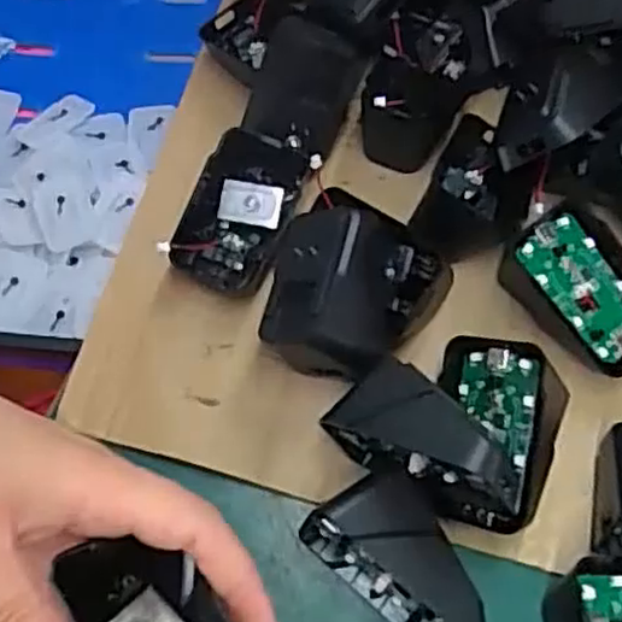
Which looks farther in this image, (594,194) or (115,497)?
(594,194)

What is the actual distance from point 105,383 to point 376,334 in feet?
0.38

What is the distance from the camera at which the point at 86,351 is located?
1.159 ft

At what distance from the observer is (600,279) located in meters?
0.36

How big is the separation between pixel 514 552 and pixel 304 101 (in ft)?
0.67

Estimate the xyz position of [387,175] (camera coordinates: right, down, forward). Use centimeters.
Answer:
(3.6, -6.9, 40.0)

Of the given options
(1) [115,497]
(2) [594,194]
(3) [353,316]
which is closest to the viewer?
(1) [115,497]

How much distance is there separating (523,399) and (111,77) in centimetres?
55.9

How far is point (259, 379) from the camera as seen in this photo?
1.173ft

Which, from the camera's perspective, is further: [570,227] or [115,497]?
[570,227]

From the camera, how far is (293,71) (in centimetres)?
36.4

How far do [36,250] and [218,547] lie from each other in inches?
17.68

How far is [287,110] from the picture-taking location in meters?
0.36

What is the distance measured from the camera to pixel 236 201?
36.9 centimetres

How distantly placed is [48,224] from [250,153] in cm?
34.5

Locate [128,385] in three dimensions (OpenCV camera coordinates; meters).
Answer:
(-0.079, 0.030, 0.349)

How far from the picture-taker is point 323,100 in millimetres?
358

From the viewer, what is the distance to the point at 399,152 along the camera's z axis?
0.40 m

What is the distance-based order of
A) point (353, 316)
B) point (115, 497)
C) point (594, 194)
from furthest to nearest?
1. point (594, 194)
2. point (353, 316)
3. point (115, 497)

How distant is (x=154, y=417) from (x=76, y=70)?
0.51m

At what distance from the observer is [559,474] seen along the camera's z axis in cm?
34.6

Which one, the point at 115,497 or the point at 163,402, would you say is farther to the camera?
the point at 163,402

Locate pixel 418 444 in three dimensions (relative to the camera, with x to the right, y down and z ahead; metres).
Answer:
(0.035, 0.043, 0.290)
